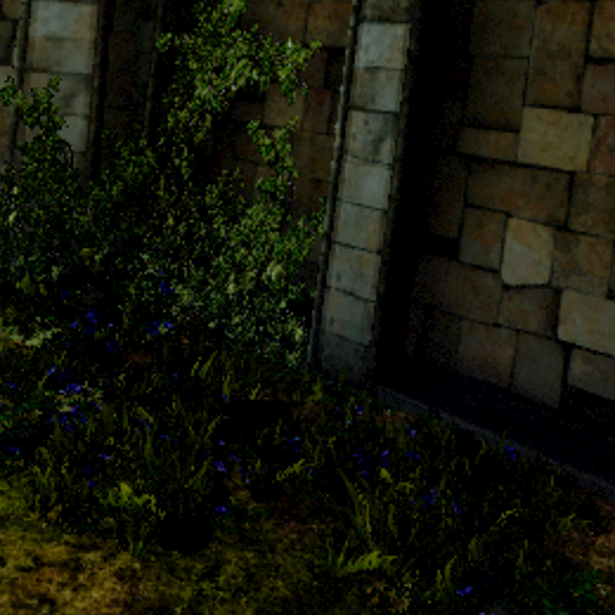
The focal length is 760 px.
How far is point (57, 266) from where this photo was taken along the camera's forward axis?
8.17m

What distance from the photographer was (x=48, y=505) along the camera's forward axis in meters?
4.67

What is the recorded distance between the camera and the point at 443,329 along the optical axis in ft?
21.2

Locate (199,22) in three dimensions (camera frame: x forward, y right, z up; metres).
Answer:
(8.49, -1.27, 3.36)

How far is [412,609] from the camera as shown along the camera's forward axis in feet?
13.1

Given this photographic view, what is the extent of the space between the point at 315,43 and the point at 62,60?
111 inches

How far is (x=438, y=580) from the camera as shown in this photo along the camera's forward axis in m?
4.01

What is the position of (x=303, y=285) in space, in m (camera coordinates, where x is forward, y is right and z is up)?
(6.96, -0.01, 0.26)

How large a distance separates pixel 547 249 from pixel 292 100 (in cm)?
297

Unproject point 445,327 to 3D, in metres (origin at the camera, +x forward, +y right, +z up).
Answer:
(6.44, 1.17, -0.12)

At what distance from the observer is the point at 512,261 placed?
19.4 ft

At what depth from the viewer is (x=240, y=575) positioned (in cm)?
429

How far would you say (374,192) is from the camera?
6216 mm

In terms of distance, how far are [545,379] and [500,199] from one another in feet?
4.58

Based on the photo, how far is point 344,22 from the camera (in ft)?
22.7
